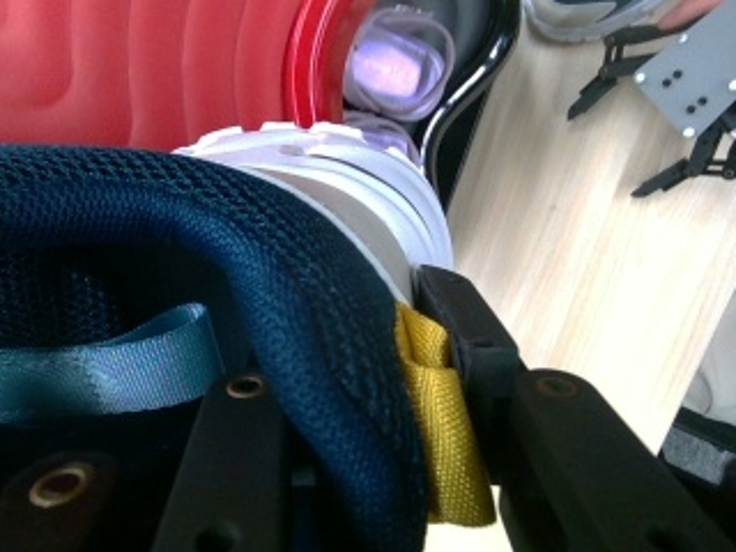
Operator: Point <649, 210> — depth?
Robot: Roughly 43.2 centimeters
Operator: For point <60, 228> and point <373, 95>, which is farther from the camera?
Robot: Point <373, 95>
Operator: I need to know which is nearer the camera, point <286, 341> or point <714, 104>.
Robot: Point <286, 341>
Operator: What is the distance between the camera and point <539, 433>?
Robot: Roughly 6.6 centimeters
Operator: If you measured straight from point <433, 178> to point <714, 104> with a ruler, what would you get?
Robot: Roughly 17.1 centimeters
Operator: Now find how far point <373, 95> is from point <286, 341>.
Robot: Roughly 30.7 centimeters
